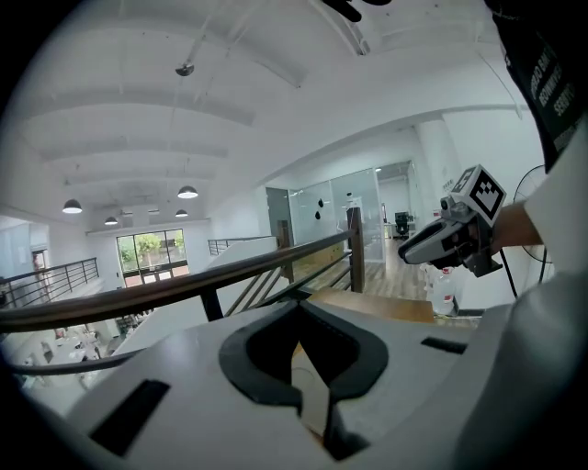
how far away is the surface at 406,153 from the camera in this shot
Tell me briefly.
Its depth is about 2.48 m.

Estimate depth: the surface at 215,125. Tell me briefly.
It's about 2.59 m away.

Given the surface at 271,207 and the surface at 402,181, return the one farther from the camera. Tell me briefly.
The surface at 402,181 is more distant.

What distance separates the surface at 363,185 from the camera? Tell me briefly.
It's roughly 3.40 m from the lens.

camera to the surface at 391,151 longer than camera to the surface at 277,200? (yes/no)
No

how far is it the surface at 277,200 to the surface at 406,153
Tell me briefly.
Somewhere around 3.74 m.

